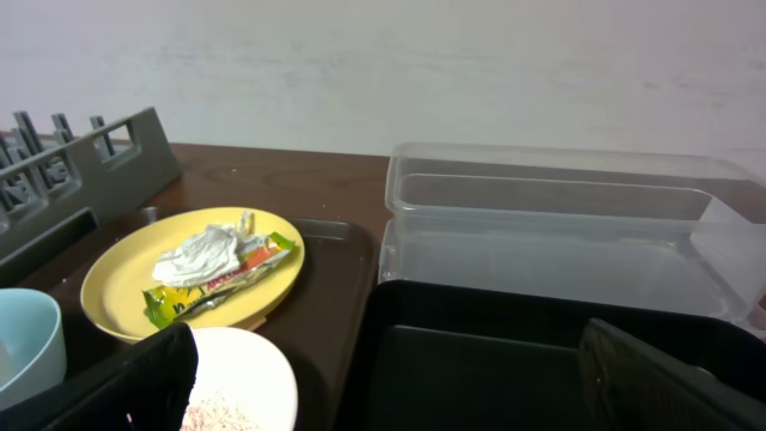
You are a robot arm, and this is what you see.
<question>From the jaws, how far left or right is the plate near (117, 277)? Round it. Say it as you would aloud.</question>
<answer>twenty-four centimetres left</answer>
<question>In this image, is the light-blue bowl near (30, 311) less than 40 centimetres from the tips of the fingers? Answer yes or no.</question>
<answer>yes</answer>
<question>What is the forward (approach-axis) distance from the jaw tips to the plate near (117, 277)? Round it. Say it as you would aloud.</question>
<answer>twenty-two centimetres</answer>
